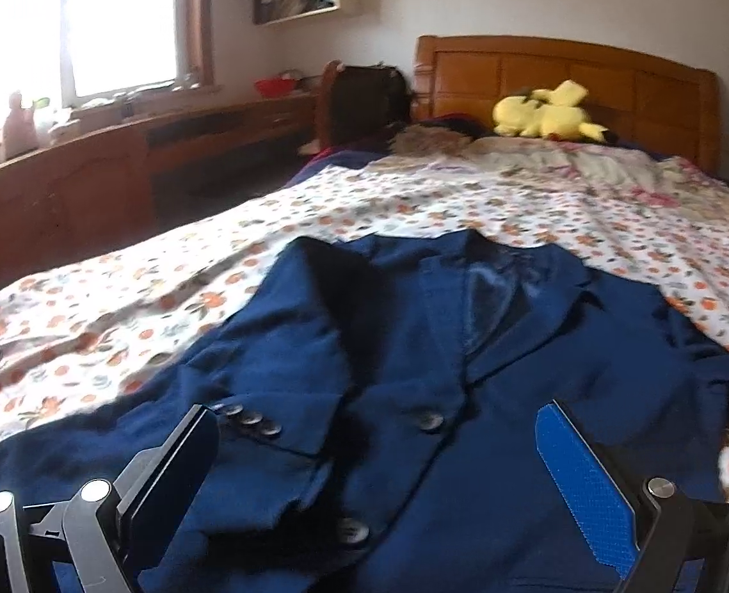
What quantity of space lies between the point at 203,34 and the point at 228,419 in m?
2.005

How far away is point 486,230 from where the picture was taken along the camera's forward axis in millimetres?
649

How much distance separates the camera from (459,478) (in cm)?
22.3

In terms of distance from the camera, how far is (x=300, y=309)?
0.364m

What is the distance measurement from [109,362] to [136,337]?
0.047 meters

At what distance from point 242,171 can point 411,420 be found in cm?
149.4

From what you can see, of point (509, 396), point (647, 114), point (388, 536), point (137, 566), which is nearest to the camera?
point (137, 566)

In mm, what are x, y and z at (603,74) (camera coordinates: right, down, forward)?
(1036, -972, 1281)

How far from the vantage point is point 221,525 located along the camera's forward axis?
0.189 meters

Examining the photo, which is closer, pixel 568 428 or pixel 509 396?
pixel 568 428

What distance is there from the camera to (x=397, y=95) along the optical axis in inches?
63.52

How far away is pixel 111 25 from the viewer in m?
1.181

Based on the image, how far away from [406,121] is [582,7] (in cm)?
106.1

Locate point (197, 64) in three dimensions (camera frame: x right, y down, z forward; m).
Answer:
(-0.846, -1.154, 1.591)

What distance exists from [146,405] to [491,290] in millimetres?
384

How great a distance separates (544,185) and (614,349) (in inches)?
30.44

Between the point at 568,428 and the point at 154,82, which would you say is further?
the point at 154,82

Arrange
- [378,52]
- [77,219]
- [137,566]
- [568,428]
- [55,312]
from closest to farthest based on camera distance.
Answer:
[137,566]
[568,428]
[55,312]
[77,219]
[378,52]

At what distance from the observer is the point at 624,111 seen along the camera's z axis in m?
1.283

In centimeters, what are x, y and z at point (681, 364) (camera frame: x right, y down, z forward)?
(28.0, 6.1, 26.1)

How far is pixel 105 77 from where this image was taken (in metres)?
1.265

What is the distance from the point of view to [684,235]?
60.9cm
